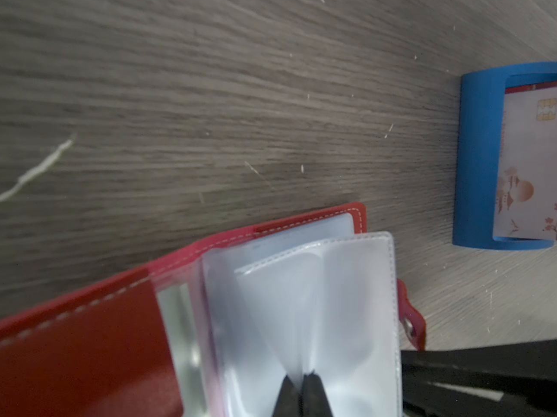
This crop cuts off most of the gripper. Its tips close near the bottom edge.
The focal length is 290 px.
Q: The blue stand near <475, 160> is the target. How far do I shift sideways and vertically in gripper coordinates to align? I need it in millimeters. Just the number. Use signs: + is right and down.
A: [117, -43]
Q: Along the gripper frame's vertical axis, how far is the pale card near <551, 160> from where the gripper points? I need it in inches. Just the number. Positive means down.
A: -1.8
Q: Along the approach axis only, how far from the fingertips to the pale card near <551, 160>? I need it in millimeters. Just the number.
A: 111
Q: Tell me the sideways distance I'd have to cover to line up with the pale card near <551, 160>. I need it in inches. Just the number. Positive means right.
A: 6.1
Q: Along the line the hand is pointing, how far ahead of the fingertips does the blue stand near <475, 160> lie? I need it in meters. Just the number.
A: 0.122
